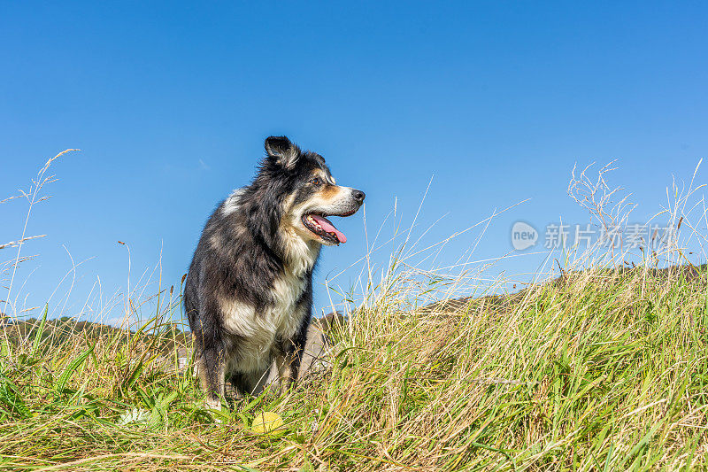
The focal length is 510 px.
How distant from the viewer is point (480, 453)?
2.68m

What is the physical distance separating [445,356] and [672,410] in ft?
4.27

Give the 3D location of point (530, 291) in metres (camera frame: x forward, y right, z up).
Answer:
(3.88, 1.34, -0.42)

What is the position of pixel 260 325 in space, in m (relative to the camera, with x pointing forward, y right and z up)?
(4.45, -0.81, -0.78)

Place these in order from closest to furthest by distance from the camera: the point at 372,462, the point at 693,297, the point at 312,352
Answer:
1. the point at 372,462
2. the point at 693,297
3. the point at 312,352

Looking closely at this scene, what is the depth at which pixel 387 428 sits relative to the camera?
8.86ft

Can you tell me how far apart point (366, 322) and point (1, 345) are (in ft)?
9.52

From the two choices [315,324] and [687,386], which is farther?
[315,324]

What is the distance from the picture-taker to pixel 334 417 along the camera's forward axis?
270 centimetres

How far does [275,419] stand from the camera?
3.03 m

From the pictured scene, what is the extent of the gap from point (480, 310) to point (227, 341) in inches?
83.8

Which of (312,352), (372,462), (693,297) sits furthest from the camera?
(312,352)

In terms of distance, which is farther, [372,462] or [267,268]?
[267,268]

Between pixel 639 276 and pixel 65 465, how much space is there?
430cm

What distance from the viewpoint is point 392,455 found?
2.67 m

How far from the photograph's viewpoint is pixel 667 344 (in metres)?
3.40

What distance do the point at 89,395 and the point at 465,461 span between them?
2.26 metres

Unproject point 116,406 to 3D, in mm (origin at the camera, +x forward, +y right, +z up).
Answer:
(3240, -1510, -1086)

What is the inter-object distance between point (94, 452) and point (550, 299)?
10.0 feet

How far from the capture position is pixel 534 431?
2727 millimetres

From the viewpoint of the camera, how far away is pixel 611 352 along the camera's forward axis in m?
3.39

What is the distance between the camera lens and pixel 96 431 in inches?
108

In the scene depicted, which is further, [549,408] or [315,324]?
[315,324]
